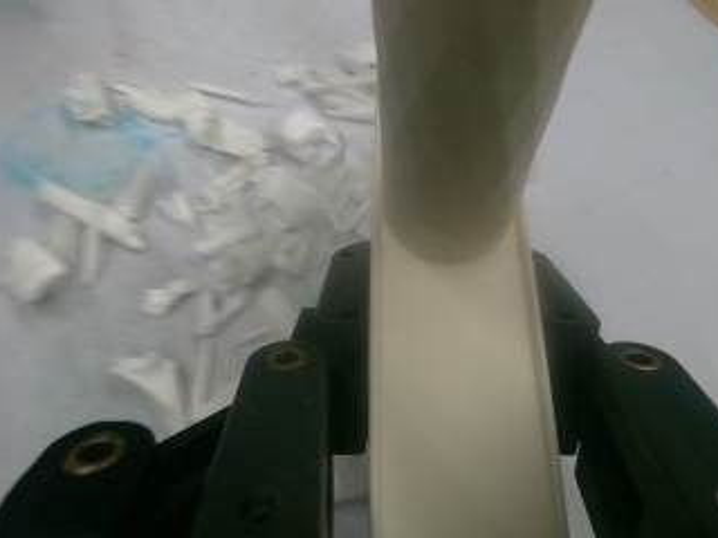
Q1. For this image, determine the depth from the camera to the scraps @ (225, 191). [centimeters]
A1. The camera is 18.2 centimeters from the scraps @ (225, 191).

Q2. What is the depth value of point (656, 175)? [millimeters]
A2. It's about 225 millimeters away.

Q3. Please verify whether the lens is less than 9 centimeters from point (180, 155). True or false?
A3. False.

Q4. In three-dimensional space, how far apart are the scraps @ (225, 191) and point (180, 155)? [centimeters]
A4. I get 2.4 centimeters.

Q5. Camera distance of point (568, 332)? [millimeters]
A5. It's about 79 millimeters away.

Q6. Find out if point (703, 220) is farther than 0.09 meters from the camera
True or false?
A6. True.

